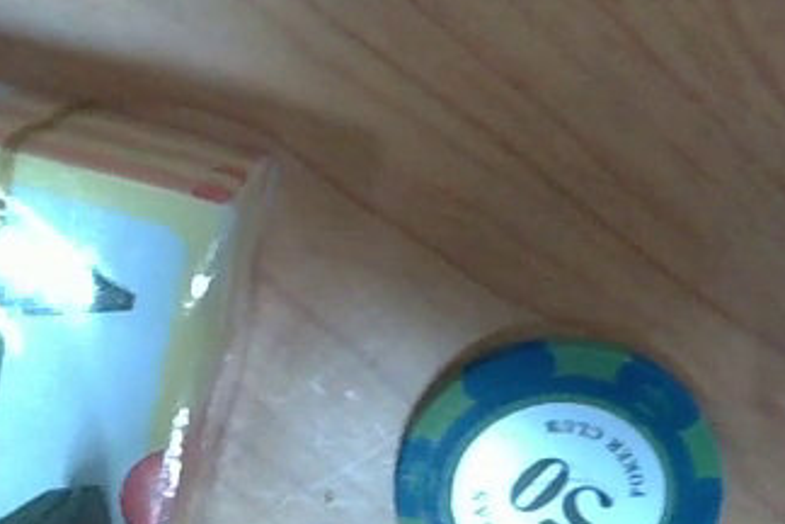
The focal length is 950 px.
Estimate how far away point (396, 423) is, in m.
0.116
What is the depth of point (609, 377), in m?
0.111
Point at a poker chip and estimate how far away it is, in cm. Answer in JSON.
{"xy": [556, 459], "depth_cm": 11.4}
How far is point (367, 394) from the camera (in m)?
0.115
